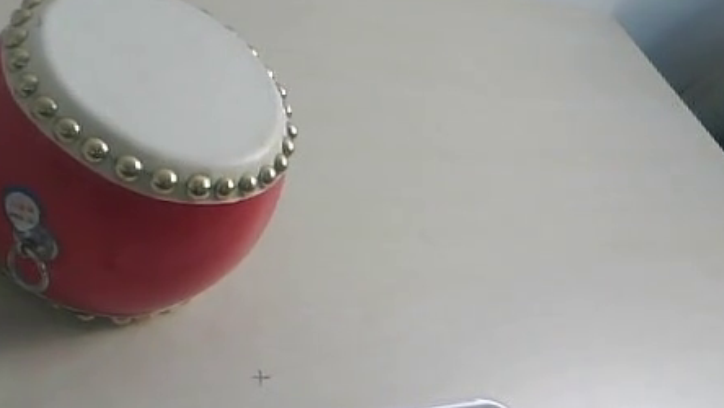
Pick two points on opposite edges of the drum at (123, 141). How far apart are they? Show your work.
True size ≈ 14.4 cm
Edge pixels: (45, 298), (191, 7)
Apparent size = √((191 - 45)² + (298 - 7)²) = 326 px
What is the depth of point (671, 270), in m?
0.689
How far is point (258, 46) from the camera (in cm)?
57.6
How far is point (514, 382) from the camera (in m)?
0.494
